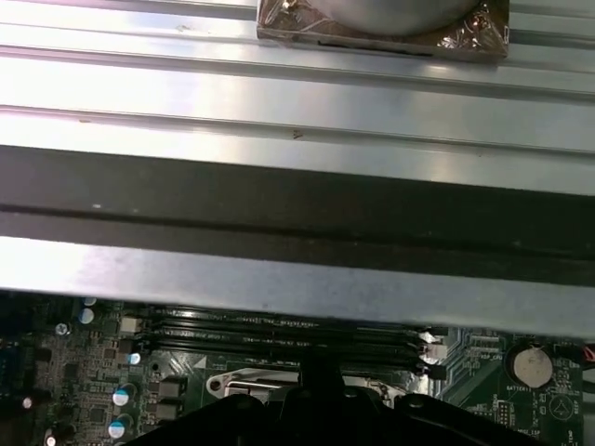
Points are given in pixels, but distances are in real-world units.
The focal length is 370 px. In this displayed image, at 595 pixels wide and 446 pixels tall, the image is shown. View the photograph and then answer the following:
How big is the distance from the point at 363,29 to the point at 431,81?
0.06 meters

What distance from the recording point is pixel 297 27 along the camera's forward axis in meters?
0.23

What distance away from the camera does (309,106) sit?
0.770 ft

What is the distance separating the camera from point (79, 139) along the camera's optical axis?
0.754 feet

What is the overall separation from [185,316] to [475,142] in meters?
0.20

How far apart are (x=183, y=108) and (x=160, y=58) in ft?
0.12

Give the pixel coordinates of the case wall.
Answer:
[297,204]

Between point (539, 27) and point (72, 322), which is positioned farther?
point (539, 27)

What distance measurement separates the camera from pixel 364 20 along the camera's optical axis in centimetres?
22.4

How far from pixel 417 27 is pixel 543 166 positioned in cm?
11.9

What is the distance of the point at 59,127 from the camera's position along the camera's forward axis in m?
0.23

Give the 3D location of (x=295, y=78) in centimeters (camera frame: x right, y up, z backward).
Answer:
(0.0, 9.6, -23.7)

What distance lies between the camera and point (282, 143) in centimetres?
23.5

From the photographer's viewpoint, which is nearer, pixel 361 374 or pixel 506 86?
pixel 361 374

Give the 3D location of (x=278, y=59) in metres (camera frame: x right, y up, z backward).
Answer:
(-0.011, 0.108, -0.237)

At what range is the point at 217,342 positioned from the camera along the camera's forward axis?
0.19 metres

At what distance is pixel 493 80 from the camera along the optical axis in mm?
238

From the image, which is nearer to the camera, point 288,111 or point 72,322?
point 72,322
